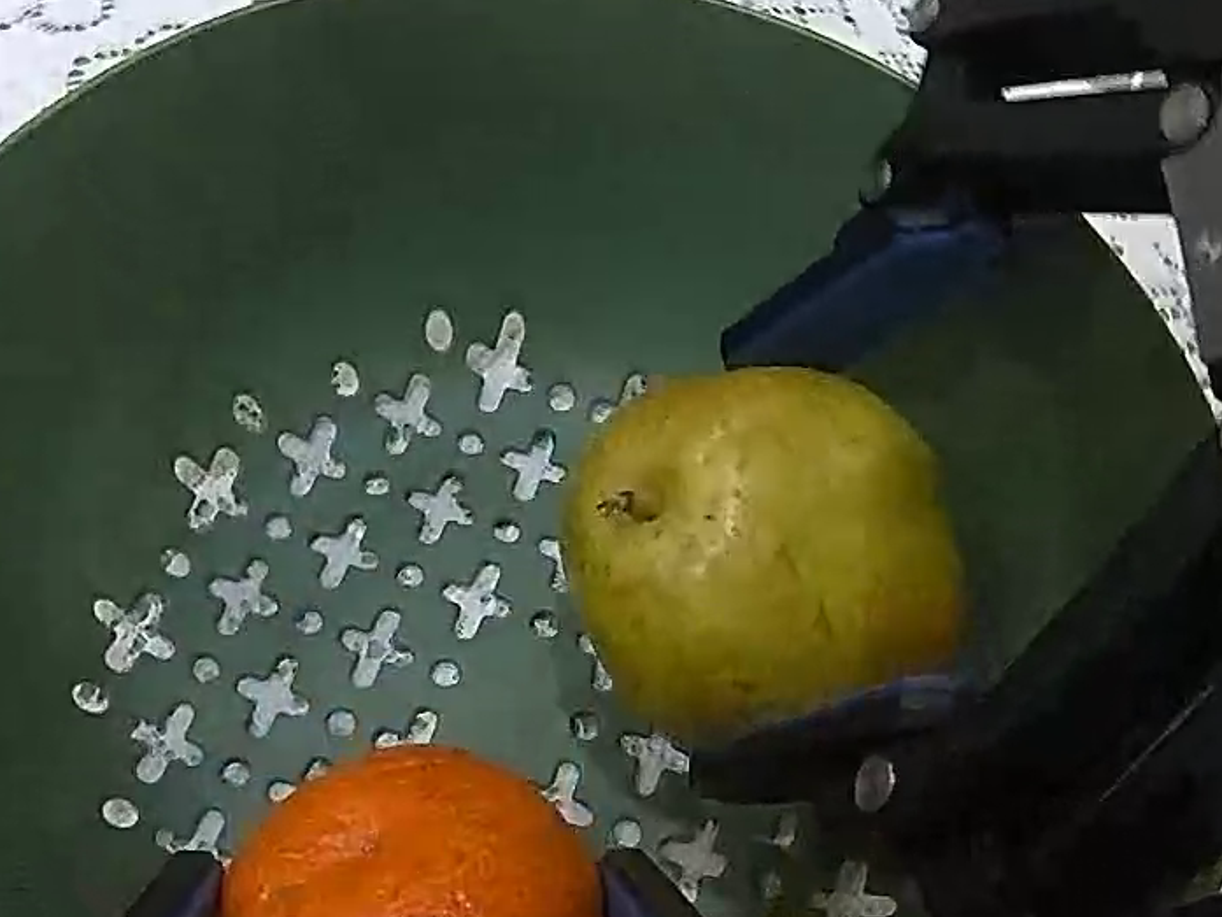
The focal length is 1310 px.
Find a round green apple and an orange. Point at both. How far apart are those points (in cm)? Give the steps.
Round green apple: pixel (761, 551), depth ≈ 17.7 cm
Orange: pixel (411, 916), depth ≈ 13.2 cm
Difference across the image ≈ 6.1 cm
Depth difference = 17.7 − 13.2 = 4.5 cm
Straight-line distance = √(difference across the image² + depth difference²) = √(6.1² + 4.5²) = 7.6 cm
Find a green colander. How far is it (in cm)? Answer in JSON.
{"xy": [197, 449], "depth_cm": 24.3}
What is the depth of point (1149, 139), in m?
0.126
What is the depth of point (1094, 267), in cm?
18.4
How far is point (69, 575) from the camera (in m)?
0.216
